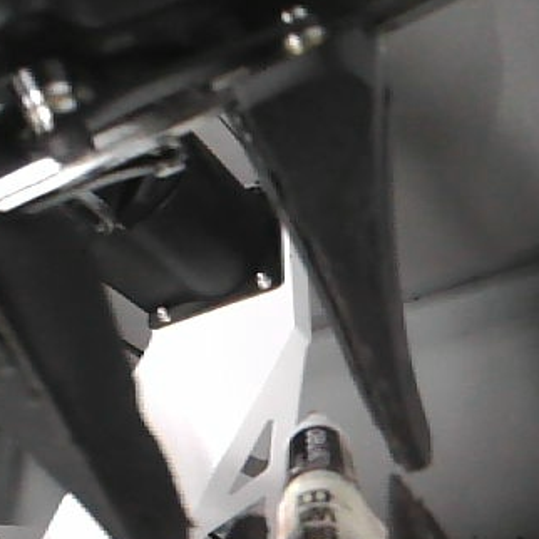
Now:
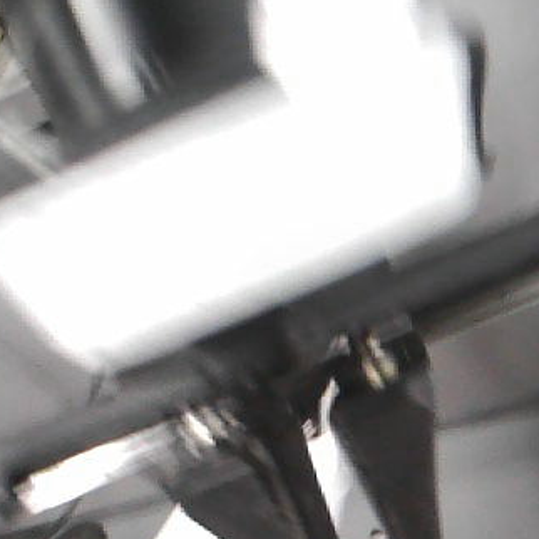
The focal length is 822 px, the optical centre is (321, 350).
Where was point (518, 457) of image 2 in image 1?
[501, 320]
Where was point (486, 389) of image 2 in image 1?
[468, 251]
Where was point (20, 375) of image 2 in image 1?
out of view
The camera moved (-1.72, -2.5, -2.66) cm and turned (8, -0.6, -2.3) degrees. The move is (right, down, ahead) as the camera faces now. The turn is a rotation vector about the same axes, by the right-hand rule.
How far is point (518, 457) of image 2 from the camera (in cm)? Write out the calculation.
Match in image 1: (501, 320)
Lens distortion: small
With the camera's turn undone = (501, 320) rotated by (-8, 0.6, 2.3) degrees = (510, 443)
Shift in y = 443 - 457 = -14 px
Pixels from centre = 443 - 350 = 93 px
Depth = (focal length × move down - pixels from centre × move ahead) / shift = (822 × (-2.5) - 93 × (-2.66)) / (-14) = (-2055 - (-247.38)) / (-14) = -1807.62 / (-14) = 129.1 cm
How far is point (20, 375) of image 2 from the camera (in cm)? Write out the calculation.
Match in image 1: out of view, so can't triangulate
Estimated depth ≈ 123.3 cm
